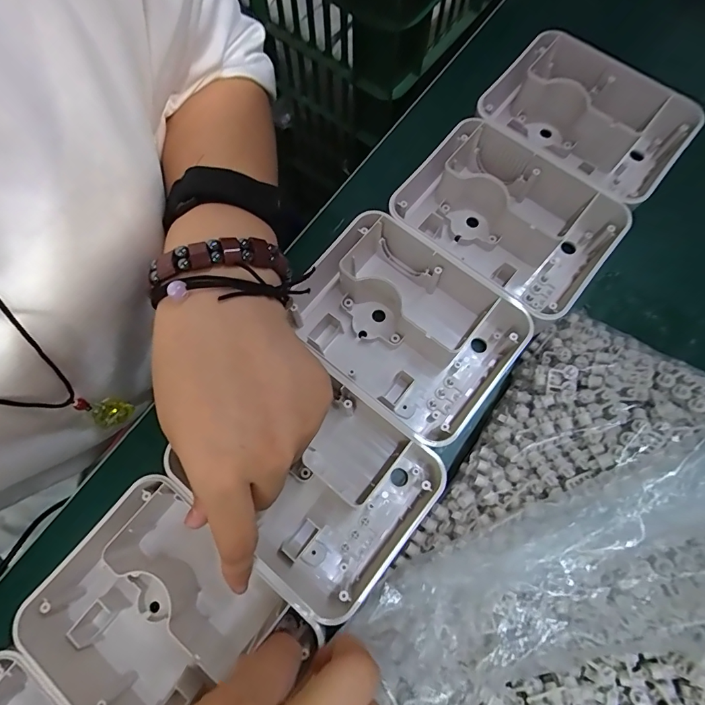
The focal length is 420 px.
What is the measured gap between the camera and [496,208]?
0.283 m

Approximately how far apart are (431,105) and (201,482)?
14.31 inches

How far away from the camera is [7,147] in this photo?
0.430 ft

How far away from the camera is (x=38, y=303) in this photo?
159 mm

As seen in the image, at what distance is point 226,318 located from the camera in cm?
17.3

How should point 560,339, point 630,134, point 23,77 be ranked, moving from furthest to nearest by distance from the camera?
point 630,134
point 560,339
point 23,77

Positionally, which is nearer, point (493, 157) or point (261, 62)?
point (261, 62)

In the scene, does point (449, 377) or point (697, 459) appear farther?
point (449, 377)

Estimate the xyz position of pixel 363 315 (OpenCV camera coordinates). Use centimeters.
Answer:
(0.7, -2.5, 28.3)

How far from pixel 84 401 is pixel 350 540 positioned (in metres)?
0.161

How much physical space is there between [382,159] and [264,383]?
312mm

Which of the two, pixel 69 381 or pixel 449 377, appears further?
pixel 449 377

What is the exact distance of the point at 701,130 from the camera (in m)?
0.284

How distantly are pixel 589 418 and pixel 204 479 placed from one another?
18.5 centimetres

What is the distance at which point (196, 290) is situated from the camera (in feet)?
0.560

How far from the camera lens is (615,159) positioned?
304 mm

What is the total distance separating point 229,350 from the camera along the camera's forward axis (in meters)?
0.173

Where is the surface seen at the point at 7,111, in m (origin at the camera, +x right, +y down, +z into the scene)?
(-0.105, -0.074, 0.126)

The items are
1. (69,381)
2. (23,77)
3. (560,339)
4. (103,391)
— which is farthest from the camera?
(560,339)

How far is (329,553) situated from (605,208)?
0.274 metres

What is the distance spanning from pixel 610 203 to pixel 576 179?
2.6 cm

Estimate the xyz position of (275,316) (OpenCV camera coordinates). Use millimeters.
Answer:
(-35, -16, 192)

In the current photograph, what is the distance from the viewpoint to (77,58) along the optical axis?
143 millimetres
